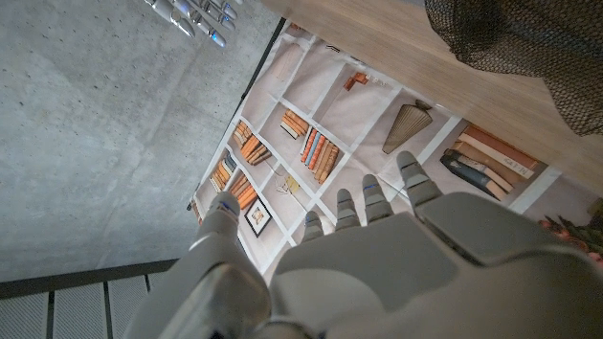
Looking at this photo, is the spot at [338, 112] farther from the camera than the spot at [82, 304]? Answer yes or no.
no
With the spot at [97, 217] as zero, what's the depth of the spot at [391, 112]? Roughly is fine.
-479 millimetres
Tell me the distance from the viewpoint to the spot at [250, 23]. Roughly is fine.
888 millimetres
